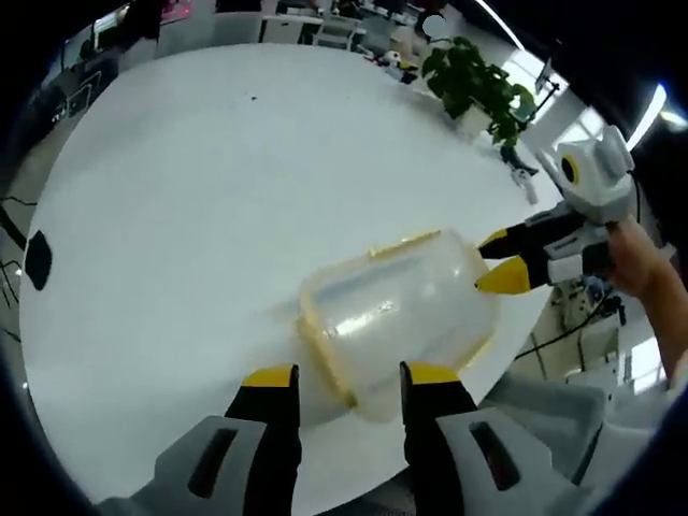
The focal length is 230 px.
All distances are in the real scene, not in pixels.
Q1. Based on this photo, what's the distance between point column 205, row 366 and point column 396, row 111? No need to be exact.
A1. about 60 cm

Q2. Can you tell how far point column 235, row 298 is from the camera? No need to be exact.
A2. about 18 cm

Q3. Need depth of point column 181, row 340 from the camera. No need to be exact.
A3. about 15 cm

